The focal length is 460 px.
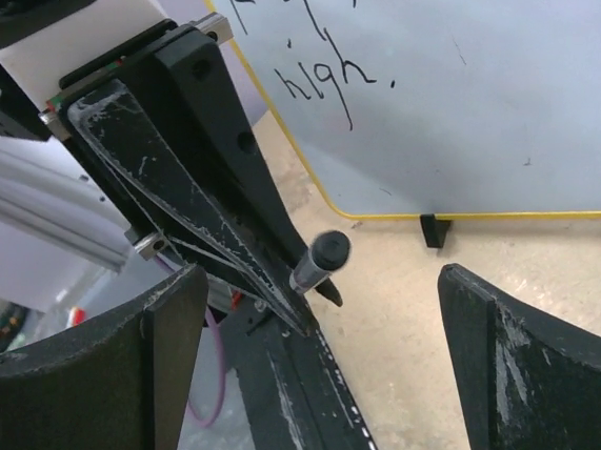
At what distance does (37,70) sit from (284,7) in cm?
21.9

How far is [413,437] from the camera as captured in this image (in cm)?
33.7

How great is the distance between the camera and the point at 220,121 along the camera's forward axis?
17.8 cm

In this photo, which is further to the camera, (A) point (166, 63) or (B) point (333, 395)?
(B) point (333, 395)

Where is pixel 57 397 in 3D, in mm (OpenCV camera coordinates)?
(-35, 25, 68)

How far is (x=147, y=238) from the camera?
0.737 ft

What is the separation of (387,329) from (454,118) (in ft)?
0.623

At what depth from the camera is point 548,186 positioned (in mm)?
305

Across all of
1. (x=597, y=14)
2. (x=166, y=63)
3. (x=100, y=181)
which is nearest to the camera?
(x=166, y=63)

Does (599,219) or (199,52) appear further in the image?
(599,219)

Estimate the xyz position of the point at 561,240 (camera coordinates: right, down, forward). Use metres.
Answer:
(0.195, 0.011, 0.328)

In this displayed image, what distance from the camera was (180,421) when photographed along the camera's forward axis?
0.124m

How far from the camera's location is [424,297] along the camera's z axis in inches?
15.26

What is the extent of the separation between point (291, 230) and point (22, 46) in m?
0.114

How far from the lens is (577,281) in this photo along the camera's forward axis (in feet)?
1.008

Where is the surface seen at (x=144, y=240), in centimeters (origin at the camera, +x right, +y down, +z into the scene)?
(-7.5, 0.7, 22.5)

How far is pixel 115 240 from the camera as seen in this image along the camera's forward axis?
2.692 feet

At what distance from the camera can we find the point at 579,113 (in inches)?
10.23

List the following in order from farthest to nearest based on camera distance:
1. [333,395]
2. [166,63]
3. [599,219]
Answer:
[333,395] > [599,219] > [166,63]

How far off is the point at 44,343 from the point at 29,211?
0.762 m

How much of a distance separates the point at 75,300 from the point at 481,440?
0.987m

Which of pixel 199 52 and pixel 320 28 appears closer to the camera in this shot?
pixel 199 52

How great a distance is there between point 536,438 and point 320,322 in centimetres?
38.4
